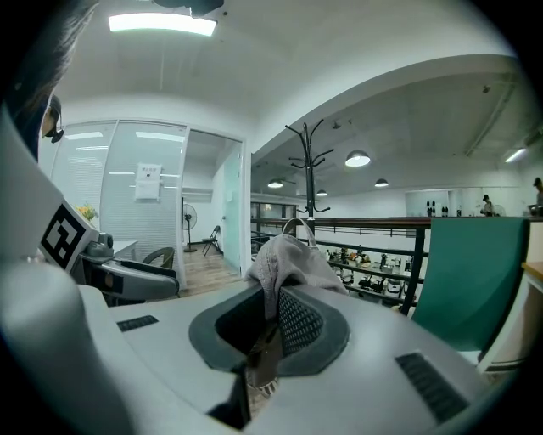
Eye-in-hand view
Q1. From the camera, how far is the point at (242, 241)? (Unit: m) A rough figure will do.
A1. Maybe 2.02 metres.

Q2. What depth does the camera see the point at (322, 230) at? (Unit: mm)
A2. Maybe 7322 millimetres.

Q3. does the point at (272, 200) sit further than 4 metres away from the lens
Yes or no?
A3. yes

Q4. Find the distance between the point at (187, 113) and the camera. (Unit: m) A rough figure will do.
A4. That's 1.42 metres.

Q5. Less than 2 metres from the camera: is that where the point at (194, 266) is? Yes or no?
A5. no

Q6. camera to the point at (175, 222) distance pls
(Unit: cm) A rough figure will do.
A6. Approximately 147 centimetres.

